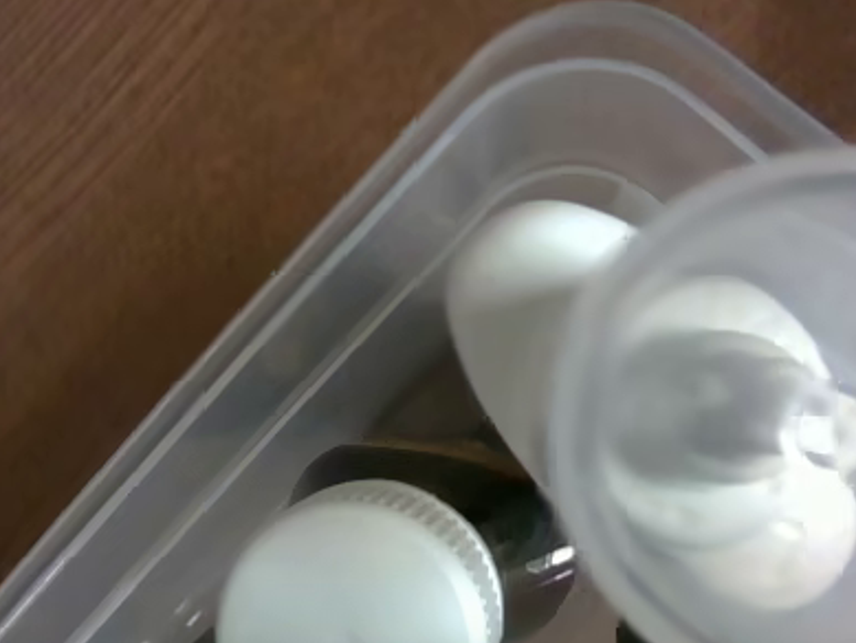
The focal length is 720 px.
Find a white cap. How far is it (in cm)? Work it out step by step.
Location: (359, 624)
Opposite edges: (218, 626), (500, 626)
Size in the image = 500 − 218 = 282 px
Real size ≈ 2.7 cm
Depth = focal length × real size ÷ size in the image = 720 × 2.7 ÷ 282 = 6.9 cm
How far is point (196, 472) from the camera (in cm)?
20.2
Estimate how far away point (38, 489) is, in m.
0.21
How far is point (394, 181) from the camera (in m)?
0.19
